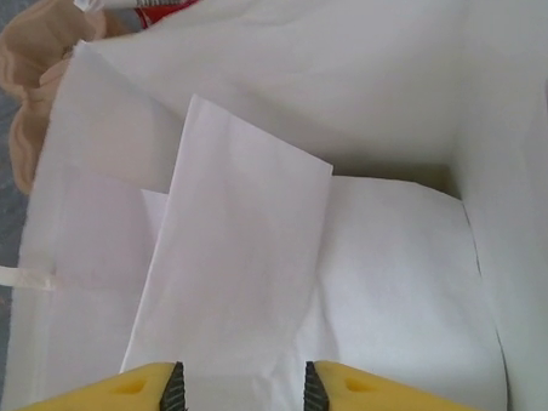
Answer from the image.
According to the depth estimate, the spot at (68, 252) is 132 millimeters from the camera.
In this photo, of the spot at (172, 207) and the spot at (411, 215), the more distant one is the spot at (411, 215).
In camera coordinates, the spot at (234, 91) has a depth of 172 millimeters.
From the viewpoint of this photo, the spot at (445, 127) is 209 millimeters away.
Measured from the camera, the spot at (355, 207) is 233 millimeters away.
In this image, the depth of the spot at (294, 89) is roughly 176 millimeters.
